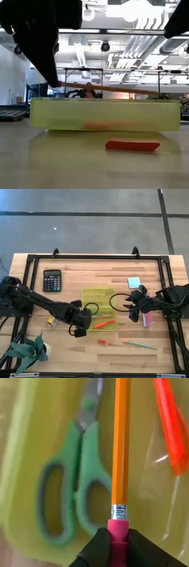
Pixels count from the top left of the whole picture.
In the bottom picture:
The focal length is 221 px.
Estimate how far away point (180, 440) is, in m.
0.164
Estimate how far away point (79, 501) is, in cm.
16.8
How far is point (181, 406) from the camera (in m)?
0.177
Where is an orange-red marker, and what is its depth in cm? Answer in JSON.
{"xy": [171, 425], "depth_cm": 16.4}
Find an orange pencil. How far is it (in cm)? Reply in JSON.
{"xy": [119, 442], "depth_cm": 10.2}
